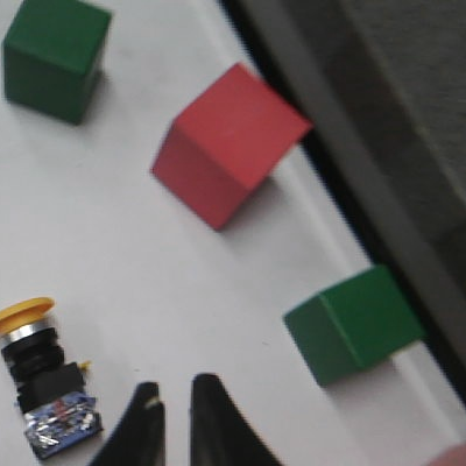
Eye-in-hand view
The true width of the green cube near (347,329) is 0.044 m.
